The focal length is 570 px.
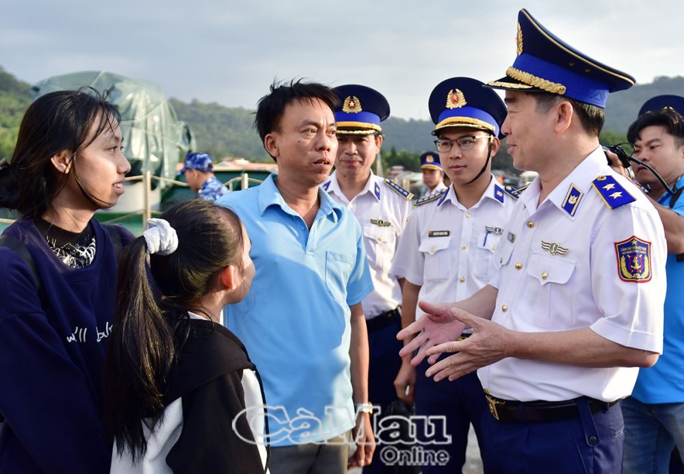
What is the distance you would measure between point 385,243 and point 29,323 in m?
2.53

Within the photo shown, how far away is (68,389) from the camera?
1.60m

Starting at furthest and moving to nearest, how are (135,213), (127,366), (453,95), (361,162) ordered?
(135,213)
(361,162)
(453,95)
(127,366)

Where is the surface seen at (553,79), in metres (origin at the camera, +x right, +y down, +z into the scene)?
(0.72, -0.53, 1.95)

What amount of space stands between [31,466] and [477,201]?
2.45 metres

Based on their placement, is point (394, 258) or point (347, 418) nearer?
point (347, 418)

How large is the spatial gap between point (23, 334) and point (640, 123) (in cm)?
294

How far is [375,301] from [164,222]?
2.19 metres

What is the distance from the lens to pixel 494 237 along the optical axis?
3.09m

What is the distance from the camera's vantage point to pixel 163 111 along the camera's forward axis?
23094 millimetres

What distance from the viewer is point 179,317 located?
5.27 feet

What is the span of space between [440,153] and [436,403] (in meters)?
1.37

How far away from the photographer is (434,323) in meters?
2.16

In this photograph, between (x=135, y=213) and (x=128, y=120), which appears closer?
(x=135, y=213)

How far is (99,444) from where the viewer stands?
1643mm

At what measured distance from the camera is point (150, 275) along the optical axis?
5.38ft

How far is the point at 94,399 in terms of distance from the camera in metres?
1.71

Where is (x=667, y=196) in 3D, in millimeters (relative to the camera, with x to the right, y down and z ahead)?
(1601, -198, 2811)

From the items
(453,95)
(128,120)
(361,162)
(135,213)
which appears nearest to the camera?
(453,95)

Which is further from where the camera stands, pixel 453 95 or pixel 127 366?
pixel 453 95

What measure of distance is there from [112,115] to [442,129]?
1891mm

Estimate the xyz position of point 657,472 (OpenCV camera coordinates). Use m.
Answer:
(1.50, 1.12, 2.73)

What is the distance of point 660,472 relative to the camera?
273 cm
